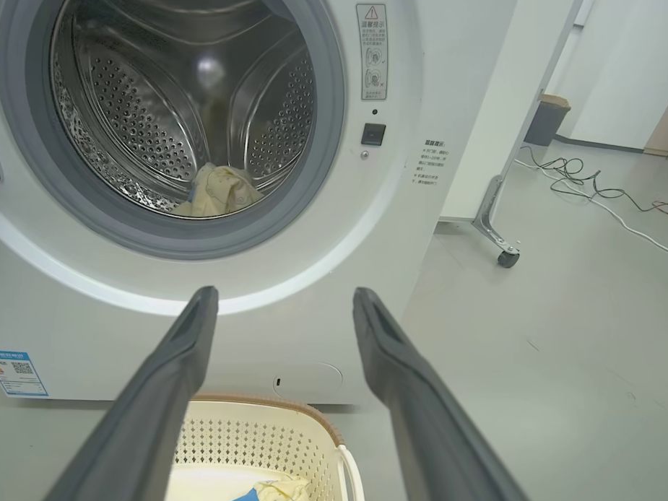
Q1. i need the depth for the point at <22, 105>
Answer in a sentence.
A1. By my estimate, the point at <22, 105> is 0.292 meters from the camera.

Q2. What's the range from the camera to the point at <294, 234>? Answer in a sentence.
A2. In camera coordinates, the point at <294, 234> has a depth of 0.433 meters.

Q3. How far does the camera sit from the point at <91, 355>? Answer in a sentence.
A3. The estimated depth of the point at <91, 355> from the camera is 0.455 meters.

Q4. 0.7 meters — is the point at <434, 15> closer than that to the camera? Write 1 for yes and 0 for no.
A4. 1

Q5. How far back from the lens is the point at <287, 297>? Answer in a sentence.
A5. The distance from the camera to the point at <287, 297> is 0.457 meters.

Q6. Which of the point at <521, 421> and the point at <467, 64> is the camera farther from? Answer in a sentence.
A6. Of the point at <521, 421> and the point at <467, 64>, the camera is farther from the point at <521, 421>.

